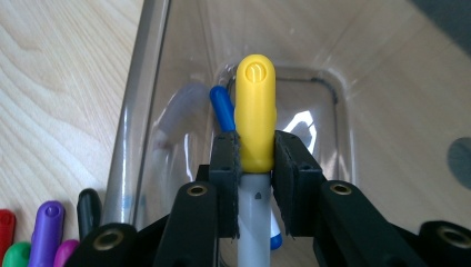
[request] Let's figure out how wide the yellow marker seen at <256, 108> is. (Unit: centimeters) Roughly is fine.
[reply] approx. 2 cm
